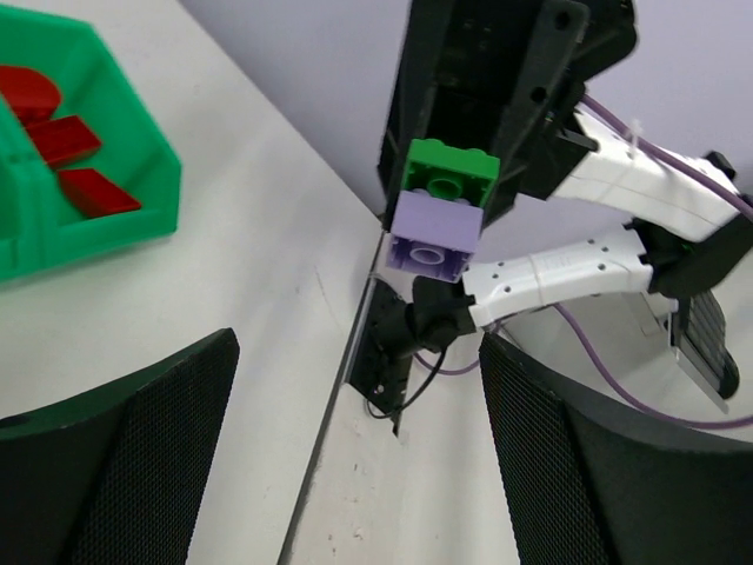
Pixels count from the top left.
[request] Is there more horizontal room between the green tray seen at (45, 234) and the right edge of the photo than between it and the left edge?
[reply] yes
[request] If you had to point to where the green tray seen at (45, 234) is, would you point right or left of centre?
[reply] left
